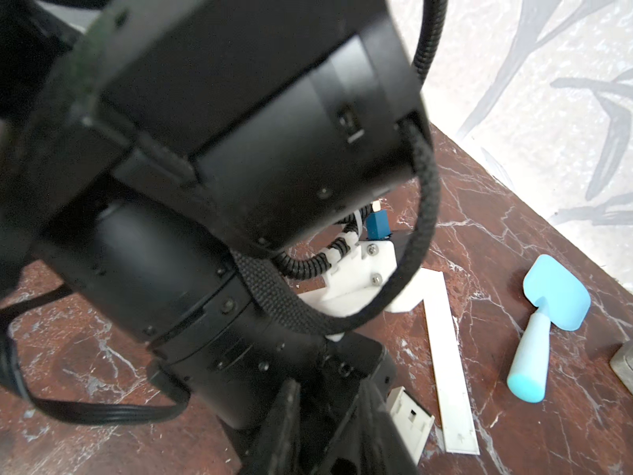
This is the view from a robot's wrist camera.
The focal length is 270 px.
Distance of point x=45, y=442 from the lens? Answer in a sentence.
The distance from the camera to point x=45, y=442 is 15.2 centimeters.
How far is point x=462, y=329 to point x=503, y=182? Answer in a sentence.
Measured in 3D, the distance from point x=462, y=329 to point x=503, y=182 is 32.5 centimeters.
Depth of point x=263, y=197 from the viewer? Answer in a sentence.
The depth of point x=263, y=197 is 6.5 centimeters.
How far apart, point to point, are point x=263, y=197 and point x=529, y=88? Answer in a sentence.
The Euclidean distance from point x=263, y=197 to point x=529, y=88 measures 51.2 centimeters.
